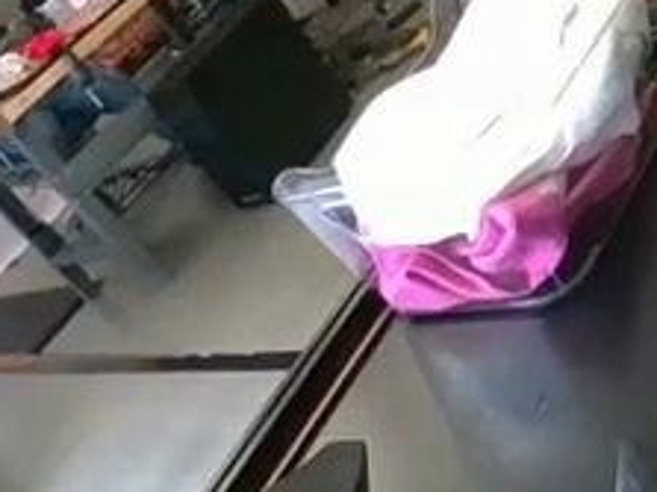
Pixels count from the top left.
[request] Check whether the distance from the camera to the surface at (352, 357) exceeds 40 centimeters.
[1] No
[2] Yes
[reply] 2
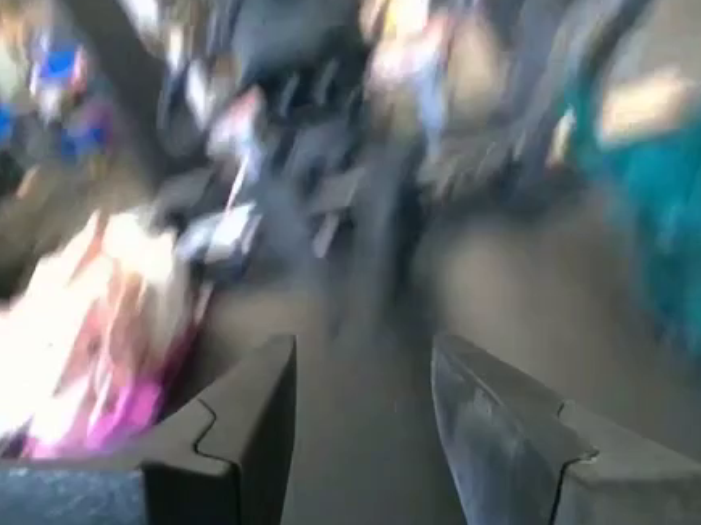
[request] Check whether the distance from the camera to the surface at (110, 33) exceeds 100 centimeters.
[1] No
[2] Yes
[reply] 2
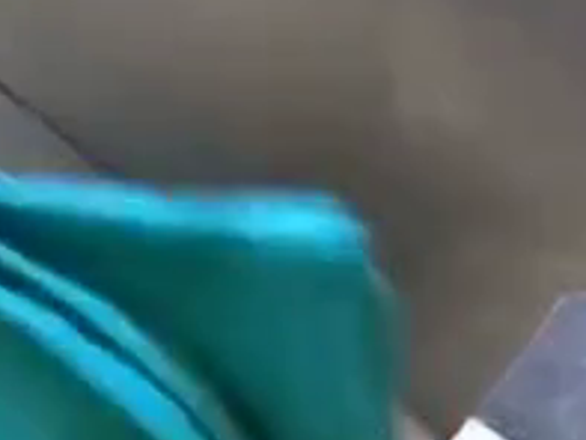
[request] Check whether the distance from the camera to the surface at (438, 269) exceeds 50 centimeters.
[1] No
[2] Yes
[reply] 1
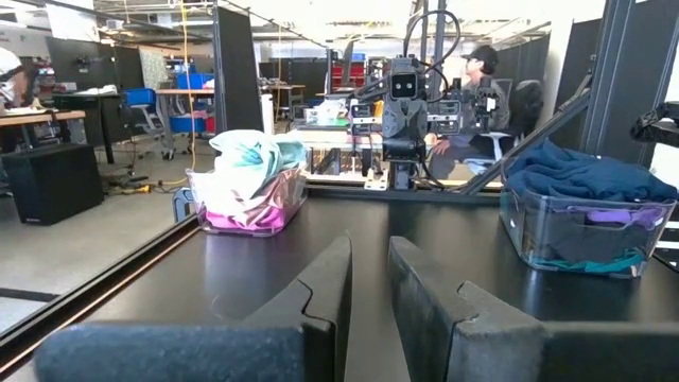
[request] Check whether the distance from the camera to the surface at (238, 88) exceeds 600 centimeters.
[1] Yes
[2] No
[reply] 2
